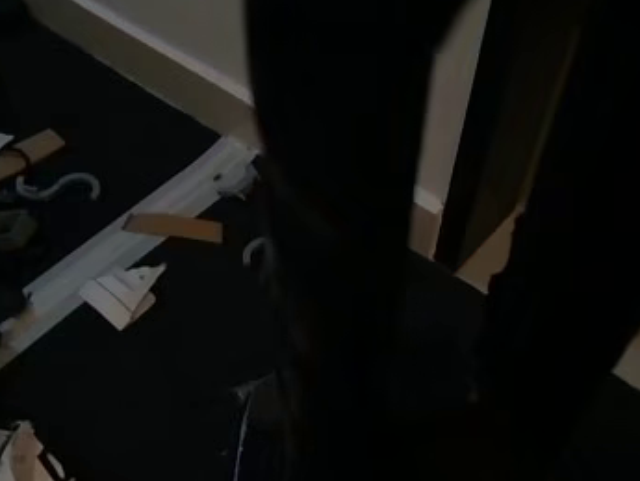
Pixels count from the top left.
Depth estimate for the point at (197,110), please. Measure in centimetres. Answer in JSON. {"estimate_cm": 100.4}
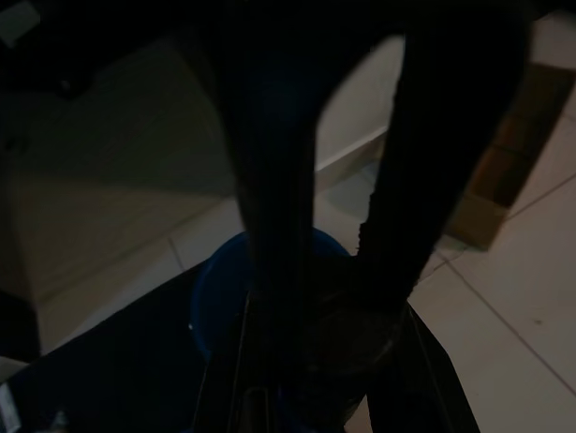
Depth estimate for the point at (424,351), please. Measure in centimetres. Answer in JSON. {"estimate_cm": 6.9}
